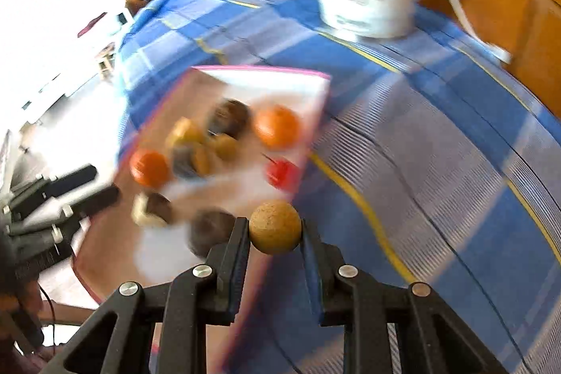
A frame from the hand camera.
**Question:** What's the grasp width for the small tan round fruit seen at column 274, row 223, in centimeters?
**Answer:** 2.4 cm

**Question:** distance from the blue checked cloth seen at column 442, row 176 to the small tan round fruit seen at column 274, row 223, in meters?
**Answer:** 0.180 m

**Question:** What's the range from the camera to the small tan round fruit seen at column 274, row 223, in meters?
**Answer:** 0.108 m

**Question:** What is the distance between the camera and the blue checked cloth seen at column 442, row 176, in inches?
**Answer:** 7.5 in

